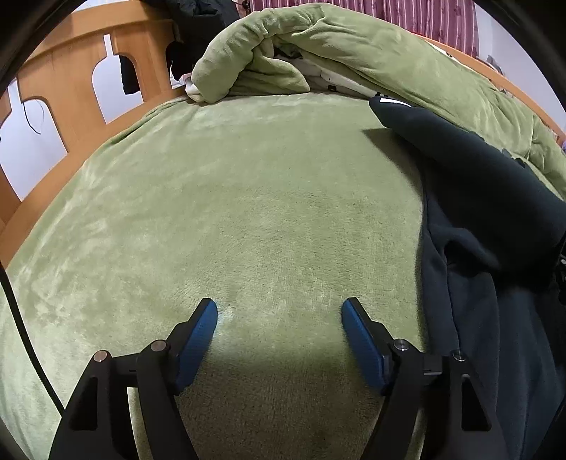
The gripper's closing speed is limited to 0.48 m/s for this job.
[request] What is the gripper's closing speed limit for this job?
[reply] The gripper's closing speed is limited to 0.48 m/s.
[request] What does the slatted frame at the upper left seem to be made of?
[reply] Light brown wood
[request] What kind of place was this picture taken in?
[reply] It looks like a bedroom, with the camera looking down over a bed.
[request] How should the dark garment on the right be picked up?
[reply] Gently pinch a loose fold and lift slowly
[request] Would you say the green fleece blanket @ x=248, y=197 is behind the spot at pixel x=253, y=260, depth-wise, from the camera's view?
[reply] Yes
